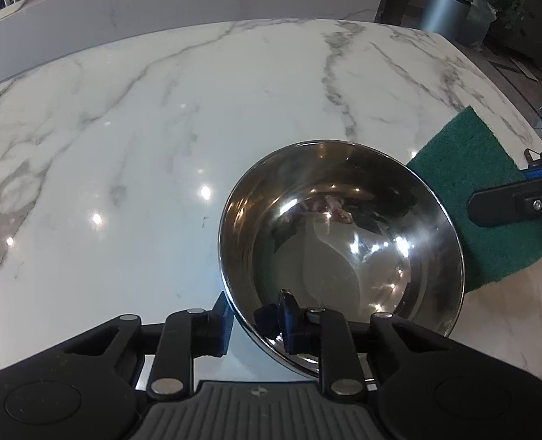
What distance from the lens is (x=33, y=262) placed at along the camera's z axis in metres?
0.181

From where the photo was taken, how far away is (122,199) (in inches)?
8.58

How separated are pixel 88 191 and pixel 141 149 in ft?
0.194

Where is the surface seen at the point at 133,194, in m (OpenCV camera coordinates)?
(-0.107, -0.020, 0.221)

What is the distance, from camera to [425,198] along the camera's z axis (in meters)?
0.159

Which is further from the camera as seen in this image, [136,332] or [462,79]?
[462,79]

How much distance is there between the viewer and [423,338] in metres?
0.077

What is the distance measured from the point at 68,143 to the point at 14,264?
0.126 meters

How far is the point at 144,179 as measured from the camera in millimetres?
229

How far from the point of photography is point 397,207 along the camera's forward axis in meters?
0.169

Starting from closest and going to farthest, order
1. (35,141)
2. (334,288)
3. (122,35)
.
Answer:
1. (334,288)
2. (35,141)
3. (122,35)

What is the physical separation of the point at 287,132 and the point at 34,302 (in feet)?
0.838

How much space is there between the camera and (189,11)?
108.5 centimetres

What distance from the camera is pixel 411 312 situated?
15.4cm

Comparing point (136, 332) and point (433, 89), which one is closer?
point (136, 332)

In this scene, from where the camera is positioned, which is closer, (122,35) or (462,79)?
(462,79)

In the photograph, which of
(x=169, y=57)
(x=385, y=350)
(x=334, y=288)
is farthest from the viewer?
(x=169, y=57)

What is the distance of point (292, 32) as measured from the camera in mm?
385

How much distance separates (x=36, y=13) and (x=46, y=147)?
119.5 cm

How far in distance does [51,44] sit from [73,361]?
1483 millimetres

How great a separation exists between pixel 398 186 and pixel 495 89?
0.495 meters

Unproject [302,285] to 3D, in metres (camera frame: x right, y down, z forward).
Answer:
(0.018, 0.037, 0.170)

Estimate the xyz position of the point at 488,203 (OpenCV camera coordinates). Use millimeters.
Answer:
(112, -9, 128)
